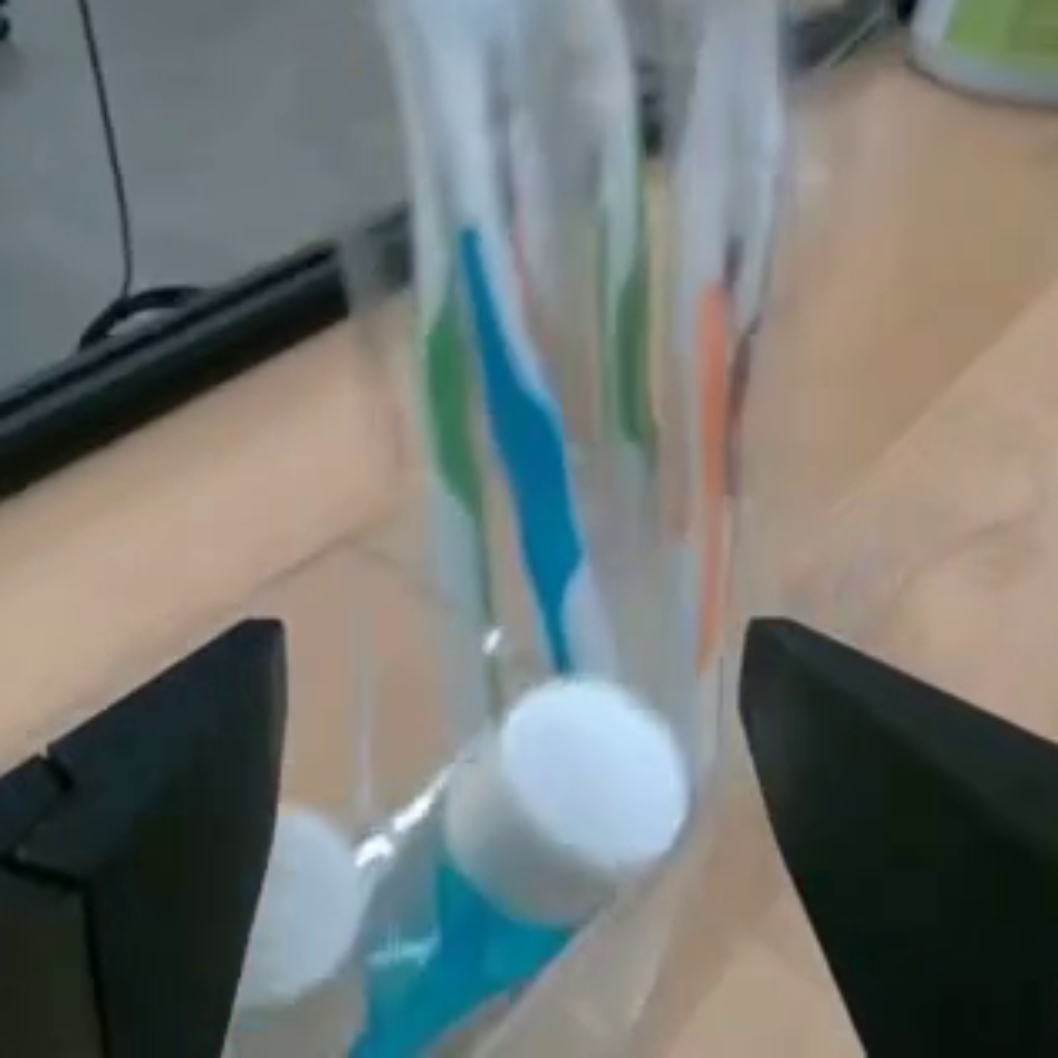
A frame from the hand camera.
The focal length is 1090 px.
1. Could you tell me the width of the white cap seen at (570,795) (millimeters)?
28 mm
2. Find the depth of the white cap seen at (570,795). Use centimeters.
11.8 cm
